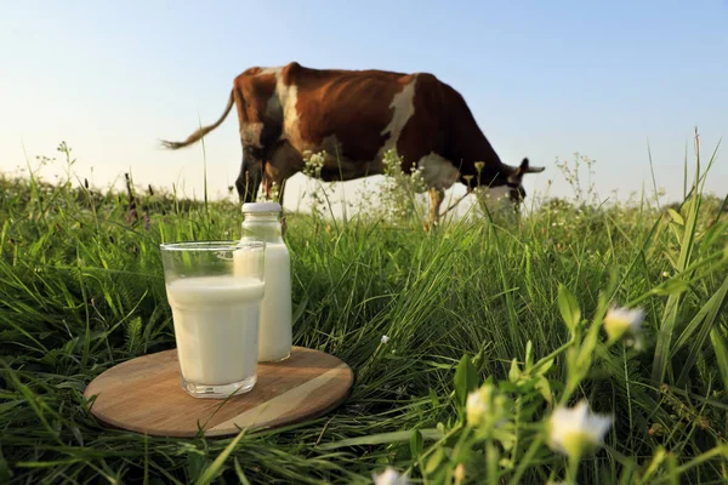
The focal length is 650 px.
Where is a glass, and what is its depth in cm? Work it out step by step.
Pixel: (215, 313)
Edges: (211, 241), (220, 397)
Apparent span = sqrt((220 - 211)^2 + (397 - 241)^2) = 156 px
True span: about 13.2 cm
Distance from the camera = focal length * true span / apparent span = 650 * 13.2 / 156 = 55.0 cm
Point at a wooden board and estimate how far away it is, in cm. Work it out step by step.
Pixel: (217, 417)
Edges: (86, 398), (351, 386)
Apparent span = sqrt((351 - 86)^2 + (398 - 386)^2) = 265 px
True span: about 22.0 cm
Distance from the camera = focal length * true span / apparent span = 650 * 22.0 / 265 = 54.0 cm
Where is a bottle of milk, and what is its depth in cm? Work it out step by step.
Pixel: (274, 280)
Edges: (263, 203), (279, 360)
Apparent span = sqrt((279 - 263)^2 + (360 - 203)^2) = 158 px
True span: about 15.4 cm
Distance from the camera = focal length * true span / apparent span = 650 * 15.4 / 158 = 63.4 cm
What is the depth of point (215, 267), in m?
0.554
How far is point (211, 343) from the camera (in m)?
0.547
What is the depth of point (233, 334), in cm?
55.1
